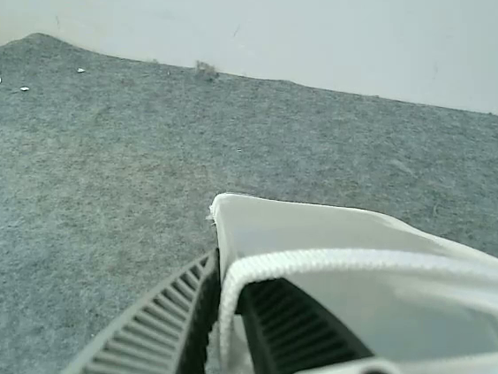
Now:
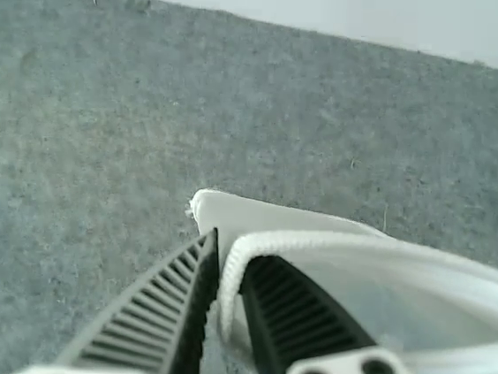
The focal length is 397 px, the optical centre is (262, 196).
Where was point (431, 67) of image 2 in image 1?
out of view
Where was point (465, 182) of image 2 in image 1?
out of view
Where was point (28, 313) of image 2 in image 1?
[56, 346]
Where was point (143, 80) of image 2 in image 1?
[207, 131]
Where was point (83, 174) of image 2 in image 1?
[139, 208]
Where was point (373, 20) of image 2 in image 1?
[439, 82]
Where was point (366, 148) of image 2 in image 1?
[449, 196]
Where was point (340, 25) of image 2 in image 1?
[404, 88]
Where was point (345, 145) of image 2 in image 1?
[423, 192]
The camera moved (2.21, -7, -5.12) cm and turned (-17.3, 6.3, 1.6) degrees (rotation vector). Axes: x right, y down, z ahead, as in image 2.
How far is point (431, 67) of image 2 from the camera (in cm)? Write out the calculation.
In image 1: out of view, so can't triangulate
Estimated depth ≈ 51.2 cm
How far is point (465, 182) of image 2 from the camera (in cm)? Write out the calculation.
In image 1: out of view, so can't triangulate
Estimated depth ≈ 42.9 cm
